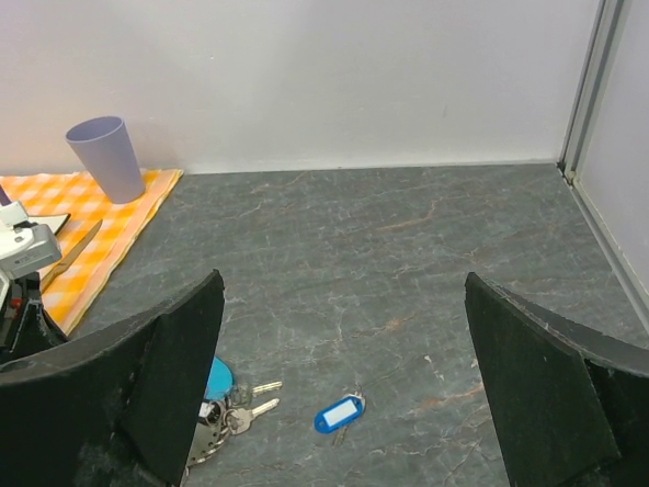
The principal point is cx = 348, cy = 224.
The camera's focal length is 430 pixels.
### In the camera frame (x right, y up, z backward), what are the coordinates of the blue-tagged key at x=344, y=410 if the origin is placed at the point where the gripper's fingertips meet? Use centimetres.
[-0.2, -15.6, -25.7]

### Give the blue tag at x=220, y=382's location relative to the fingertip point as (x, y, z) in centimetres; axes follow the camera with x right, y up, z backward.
[-13.0, -14.2, -29.2]

